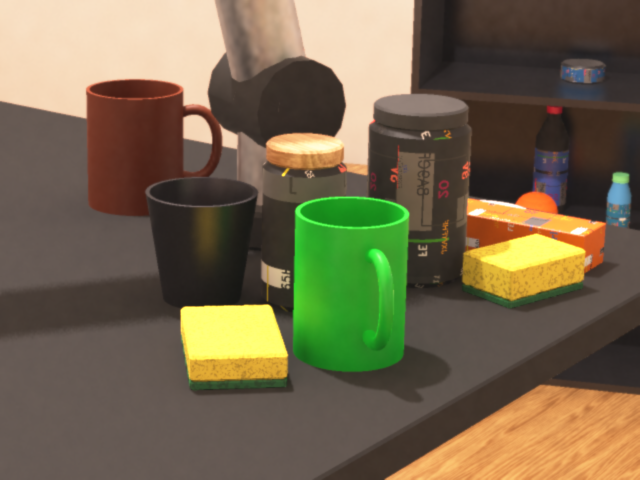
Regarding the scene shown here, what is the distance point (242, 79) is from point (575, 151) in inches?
81.36

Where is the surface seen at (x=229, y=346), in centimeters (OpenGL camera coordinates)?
(-6.3, -7.4, -118.0)

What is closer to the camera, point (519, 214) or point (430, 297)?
point (430, 297)

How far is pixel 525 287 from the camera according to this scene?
1.35m

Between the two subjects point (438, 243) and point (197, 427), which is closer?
point (197, 427)

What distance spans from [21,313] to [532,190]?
2278 mm

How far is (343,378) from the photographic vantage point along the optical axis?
3.922ft

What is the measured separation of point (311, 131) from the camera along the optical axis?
146.2 centimetres

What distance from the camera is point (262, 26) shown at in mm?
1429

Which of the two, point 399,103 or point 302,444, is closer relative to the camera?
point 302,444

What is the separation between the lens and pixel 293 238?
1.30 m

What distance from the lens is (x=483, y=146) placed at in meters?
3.48

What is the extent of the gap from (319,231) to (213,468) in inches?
8.34

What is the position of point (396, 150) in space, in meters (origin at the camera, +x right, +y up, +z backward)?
(0.061, 0.071, -1.355)

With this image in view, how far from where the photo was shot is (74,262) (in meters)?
1.43

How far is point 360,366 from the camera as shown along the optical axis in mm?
1208

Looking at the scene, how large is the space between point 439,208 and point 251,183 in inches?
7.78

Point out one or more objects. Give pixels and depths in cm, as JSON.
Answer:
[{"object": "jar", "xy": [424, 178], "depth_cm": 135.6}, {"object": "mug", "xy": [350, 283], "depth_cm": 118.9}]
